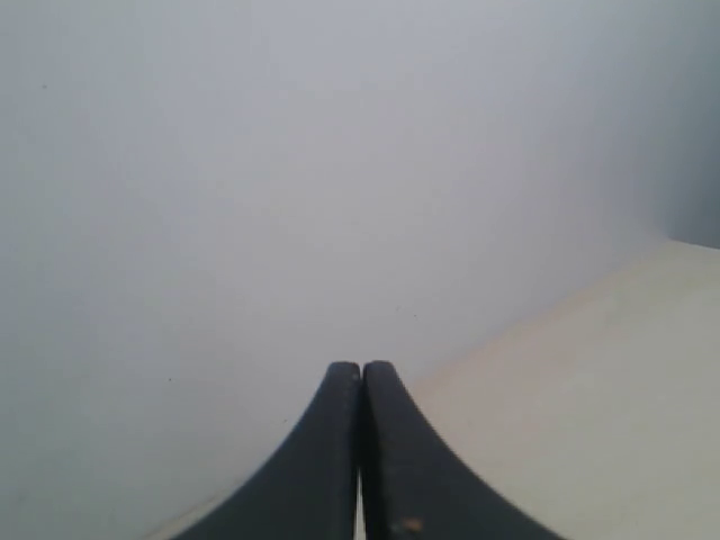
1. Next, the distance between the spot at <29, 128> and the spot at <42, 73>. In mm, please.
49
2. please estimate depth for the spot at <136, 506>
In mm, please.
644
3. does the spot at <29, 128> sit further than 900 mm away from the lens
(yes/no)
no
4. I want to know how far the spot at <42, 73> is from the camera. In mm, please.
479
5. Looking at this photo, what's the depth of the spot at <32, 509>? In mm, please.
615
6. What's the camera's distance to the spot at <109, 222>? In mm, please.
531
